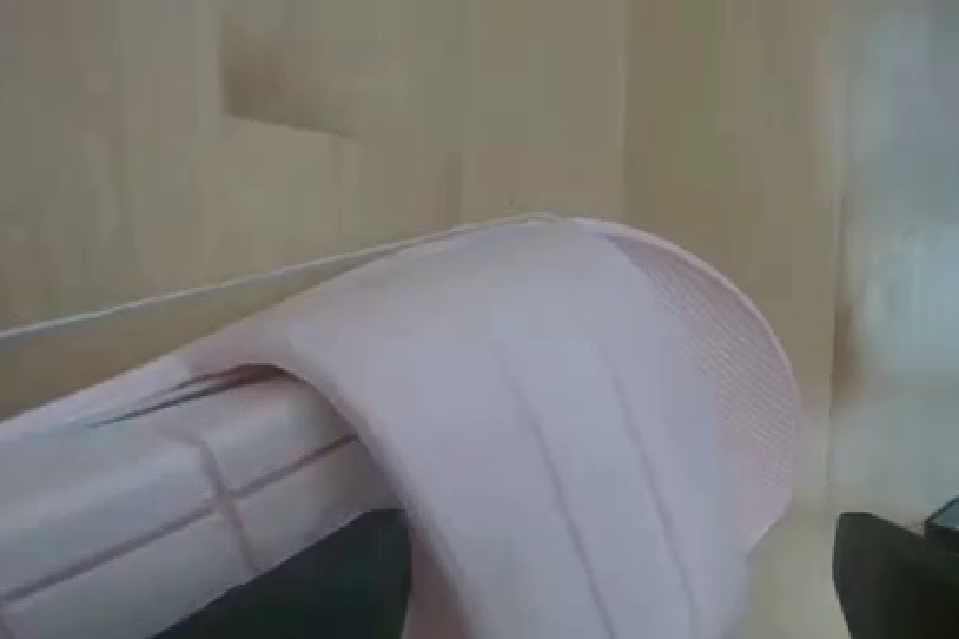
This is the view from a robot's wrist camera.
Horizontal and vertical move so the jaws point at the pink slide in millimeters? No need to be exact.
Left: 12 millimeters; up: 18 millimeters.

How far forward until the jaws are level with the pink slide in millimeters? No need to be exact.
16 millimeters.

